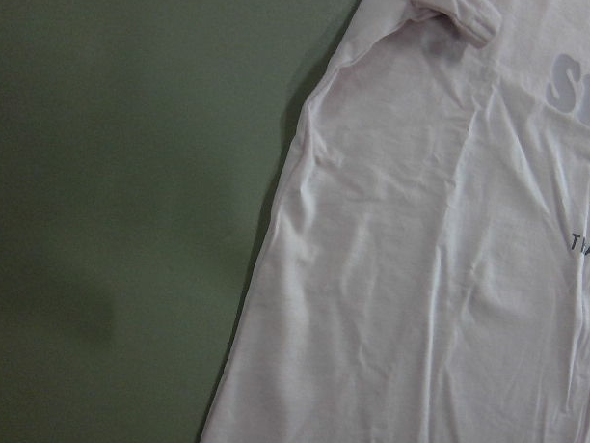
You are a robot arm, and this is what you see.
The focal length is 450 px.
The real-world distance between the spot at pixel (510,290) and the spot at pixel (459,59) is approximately 13.9 cm.
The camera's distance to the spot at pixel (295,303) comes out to 22.1 cm.
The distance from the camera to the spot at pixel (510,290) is 27.1 cm.
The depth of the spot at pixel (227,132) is 20.2 cm.
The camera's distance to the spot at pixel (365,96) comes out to 22.5 cm.
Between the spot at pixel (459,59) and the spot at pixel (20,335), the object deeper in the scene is the spot at pixel (459,59).
